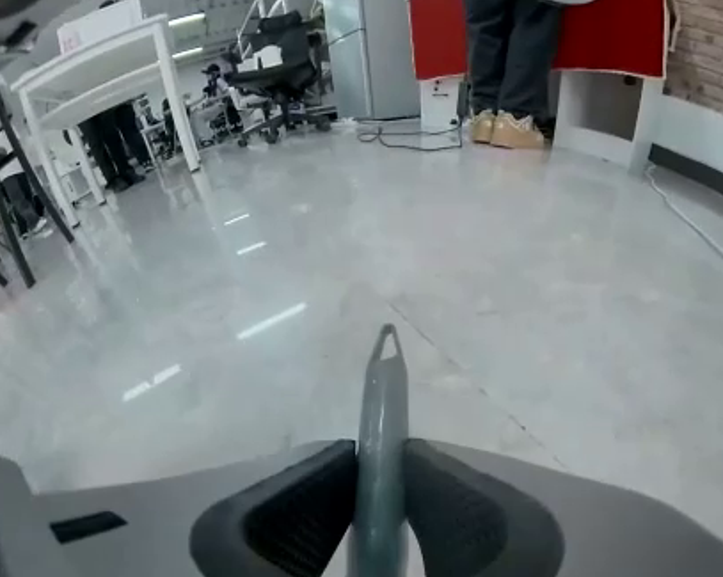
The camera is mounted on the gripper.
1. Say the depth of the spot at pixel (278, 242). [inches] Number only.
14.4
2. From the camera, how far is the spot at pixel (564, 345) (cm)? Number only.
17.0
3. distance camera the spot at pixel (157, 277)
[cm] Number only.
34.4
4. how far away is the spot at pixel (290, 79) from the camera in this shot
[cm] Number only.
139.2
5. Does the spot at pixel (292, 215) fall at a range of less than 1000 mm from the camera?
Yes.
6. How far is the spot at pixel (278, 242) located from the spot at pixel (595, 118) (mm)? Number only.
1536
